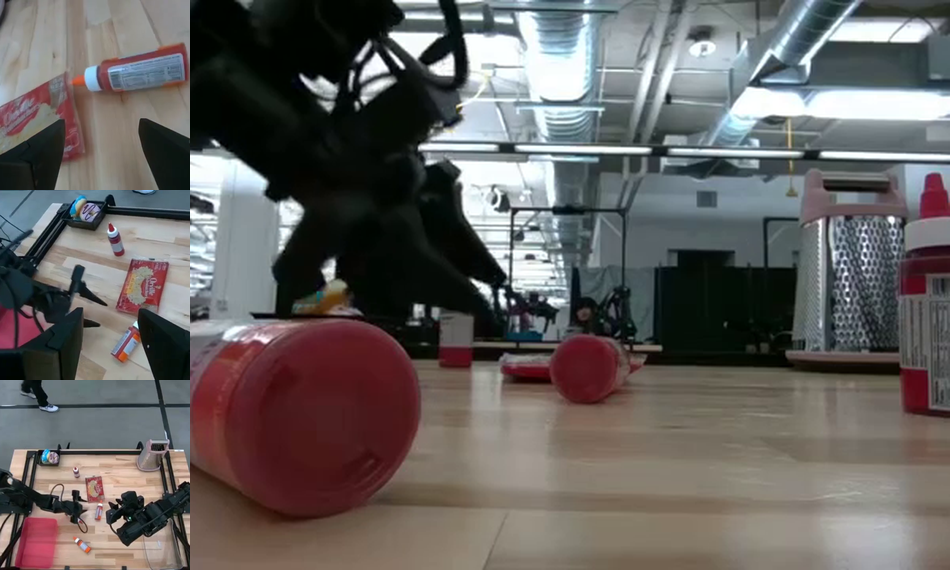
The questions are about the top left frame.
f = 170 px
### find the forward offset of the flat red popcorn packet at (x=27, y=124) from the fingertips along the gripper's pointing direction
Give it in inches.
3.3 in along the approach axis.

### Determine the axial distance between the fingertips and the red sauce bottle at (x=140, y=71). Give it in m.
That'd be 0.055 m.

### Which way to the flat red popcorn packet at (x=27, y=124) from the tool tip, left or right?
Left.

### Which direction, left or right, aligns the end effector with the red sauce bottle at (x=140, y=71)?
It's right for the red sauce bottle at (x=140, y=71).

